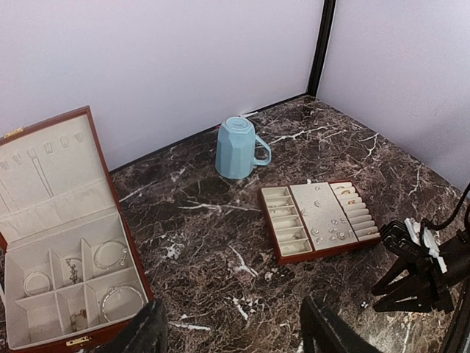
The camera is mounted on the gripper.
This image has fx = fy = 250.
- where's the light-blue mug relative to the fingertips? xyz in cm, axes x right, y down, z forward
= (1.3, -12.5, 37.2)
